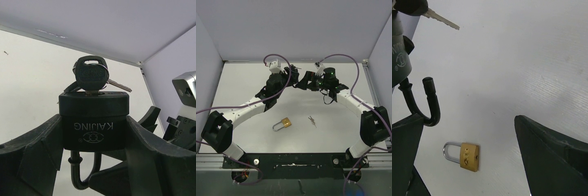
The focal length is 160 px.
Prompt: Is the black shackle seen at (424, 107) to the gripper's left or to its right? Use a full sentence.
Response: The black shackle seen at (424, 107) is positioned to the gripper's left.

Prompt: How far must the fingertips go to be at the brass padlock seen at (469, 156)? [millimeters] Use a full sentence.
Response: Measured at the fingertips, my distance to the brass padlock seen at (469, 156) is 234 millimetres.

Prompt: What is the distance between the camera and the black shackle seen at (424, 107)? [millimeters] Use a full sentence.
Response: From the viewpoint of this photo, the black shackle seen at (424, 107) is 528 millimetres away.

